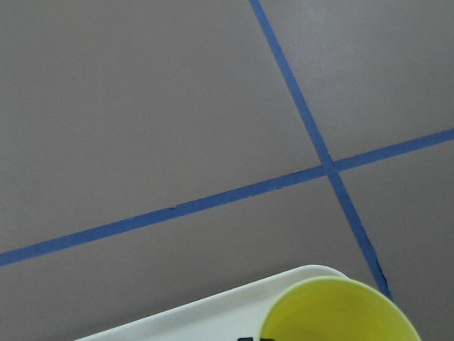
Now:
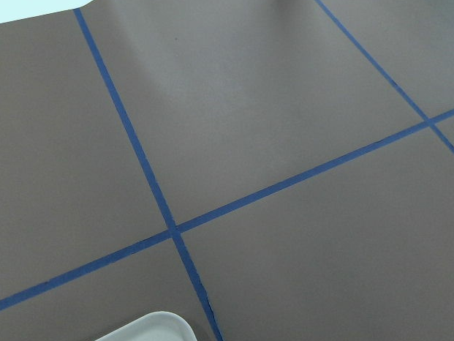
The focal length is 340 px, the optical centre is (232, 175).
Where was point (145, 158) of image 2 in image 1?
[293, 78]
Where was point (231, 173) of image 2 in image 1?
[403, 107]
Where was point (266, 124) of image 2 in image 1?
[448, 51]
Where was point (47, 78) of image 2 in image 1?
out of view
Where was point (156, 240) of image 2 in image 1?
[308, 176]
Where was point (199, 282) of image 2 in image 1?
[364, 235]
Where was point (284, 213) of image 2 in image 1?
out of view
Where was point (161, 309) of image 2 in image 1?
[315, 262]
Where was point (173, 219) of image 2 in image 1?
[329, 154]
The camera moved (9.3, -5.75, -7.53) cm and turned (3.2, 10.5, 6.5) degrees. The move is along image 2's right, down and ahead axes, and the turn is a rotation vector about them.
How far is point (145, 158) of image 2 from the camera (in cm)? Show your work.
Match in image 1: (293, 78)
Lens distortion: small
Corrected for the turn = (293, 78) rotated by (-3.2, -10.5, -6.5) degrees = (220, 97)
Shift in x = 220 − 145 = 75 px
Pixels from centre = 220 − 232 = -12 px
Depth = (focal length × move right − pixels from centre × move ahead) / shift = (340 × 9.3 − (-12) × (-7.53)) / 75 = (3162 − 90.36) / 75 = 3071.64 / 75 = 41.0 cm
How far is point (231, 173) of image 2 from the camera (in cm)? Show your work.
Match in image 1: (403, 107)
Lens distortion: small
Corrected for the turn = (403, 107) rotated by (-3.2, -10.5, -6.5) degrees = (323, 116)
Shift in x = 323 − 231 = 92 px
Pixels from centre = 323 − 232 = 91 px
Depth = (focal length × move right − pixels from centre × move ahead) / shift = (340 × 9.3 − 91 × (-7.53)) / 92 = (3162 − (-685.23)) / 92 = 3847.23 / 92 = 41.8 cm
